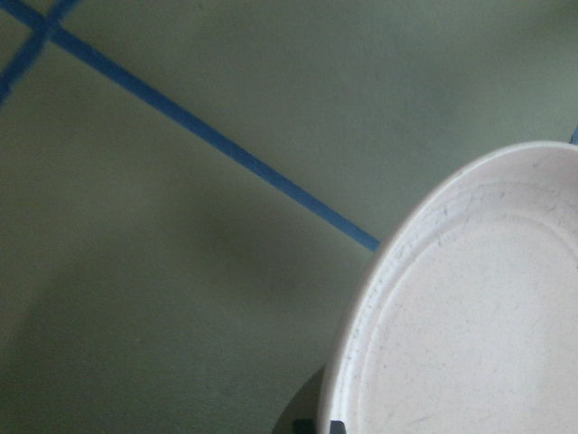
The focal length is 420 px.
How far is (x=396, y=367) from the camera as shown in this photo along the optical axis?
185 mm

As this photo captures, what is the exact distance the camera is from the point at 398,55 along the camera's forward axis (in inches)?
12.90

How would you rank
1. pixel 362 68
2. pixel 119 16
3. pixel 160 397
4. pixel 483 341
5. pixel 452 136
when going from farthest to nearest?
1. pixel 452 136
2. pixel 362 68
3. pixel 160 397
4. pixel 119 16
5. pixel 483 341

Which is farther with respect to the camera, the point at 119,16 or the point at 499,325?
the point at 119,16

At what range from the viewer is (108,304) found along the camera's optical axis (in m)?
0.264

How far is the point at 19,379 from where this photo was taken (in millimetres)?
249

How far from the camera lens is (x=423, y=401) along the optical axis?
18.8cm

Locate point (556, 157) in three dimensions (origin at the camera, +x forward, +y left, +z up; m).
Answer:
(0.196, -0.125, 0.029)

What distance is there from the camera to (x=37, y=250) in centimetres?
24.6

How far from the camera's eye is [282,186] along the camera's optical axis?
0.989 ft

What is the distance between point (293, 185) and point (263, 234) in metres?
0.042

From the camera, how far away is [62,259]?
0.252 m

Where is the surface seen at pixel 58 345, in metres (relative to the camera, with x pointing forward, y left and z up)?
(0.255, 0.141, -0.077)

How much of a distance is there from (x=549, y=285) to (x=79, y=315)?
0.891 feet

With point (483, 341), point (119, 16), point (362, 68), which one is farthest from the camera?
point (362, 68)

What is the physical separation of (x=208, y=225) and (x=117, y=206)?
5.8cm

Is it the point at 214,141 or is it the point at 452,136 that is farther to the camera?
the point at 452,136

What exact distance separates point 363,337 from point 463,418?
6.6 centimetres

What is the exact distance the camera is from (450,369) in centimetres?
19.6

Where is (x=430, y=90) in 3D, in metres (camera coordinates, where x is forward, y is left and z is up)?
(0.342, -0.115, 0.105)

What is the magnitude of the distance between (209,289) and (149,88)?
0.448 feet

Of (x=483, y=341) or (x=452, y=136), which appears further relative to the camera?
(x=452, y=136)

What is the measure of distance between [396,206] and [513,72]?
0.170 metres
